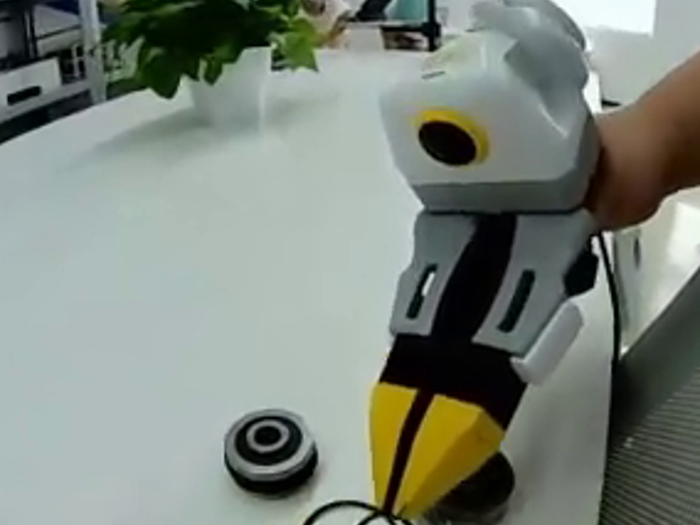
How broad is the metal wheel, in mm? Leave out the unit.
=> 42
